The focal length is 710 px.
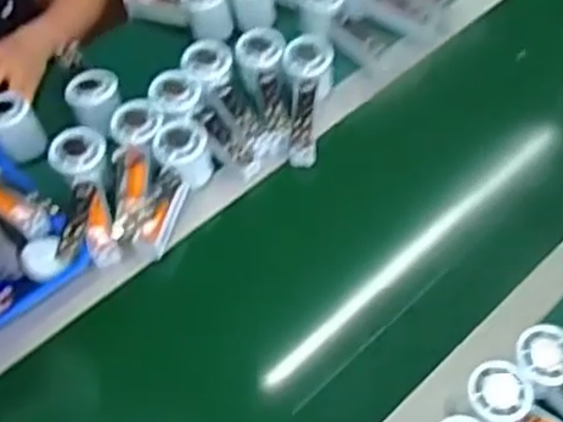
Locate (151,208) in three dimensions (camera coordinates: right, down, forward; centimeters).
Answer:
(-13.5, 0.1, 77.4)

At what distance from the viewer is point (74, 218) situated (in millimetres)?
766

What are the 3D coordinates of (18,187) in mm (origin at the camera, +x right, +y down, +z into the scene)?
(-278, -20, 798)

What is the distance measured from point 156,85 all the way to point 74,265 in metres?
0.231

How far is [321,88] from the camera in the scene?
88.4 cm

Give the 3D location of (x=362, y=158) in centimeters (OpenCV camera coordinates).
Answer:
(13.3, -7.9, 115.1)

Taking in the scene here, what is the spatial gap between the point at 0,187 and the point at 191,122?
0.214 m

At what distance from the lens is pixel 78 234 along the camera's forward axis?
2.470ft

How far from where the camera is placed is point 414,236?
1.237 metres

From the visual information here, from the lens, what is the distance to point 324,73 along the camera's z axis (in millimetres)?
872

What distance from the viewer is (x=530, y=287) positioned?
718 mm

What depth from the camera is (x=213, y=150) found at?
810mm

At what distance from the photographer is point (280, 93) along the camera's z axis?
0.862 m

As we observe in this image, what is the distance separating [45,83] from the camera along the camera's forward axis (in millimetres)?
950

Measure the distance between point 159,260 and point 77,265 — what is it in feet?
0.272
